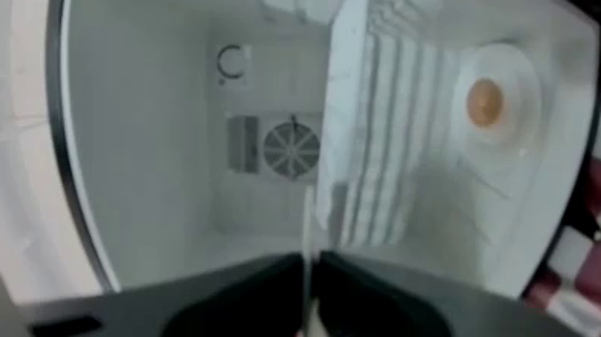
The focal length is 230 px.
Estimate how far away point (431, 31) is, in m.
0.239
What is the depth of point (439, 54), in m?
0.306
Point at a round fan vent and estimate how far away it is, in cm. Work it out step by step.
Pixel: (292, 147)
Endpoints: (271, 129), (311, 169)
Size in the image = sqrt((311 - 271)**2 + (169 - 129)**2) = 57 px
Real size ~ 8.2 cm
Depth = focal length * real size / size in the image = 230 * 8.2 / 57 = 33.1 cm
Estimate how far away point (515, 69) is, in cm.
19.4
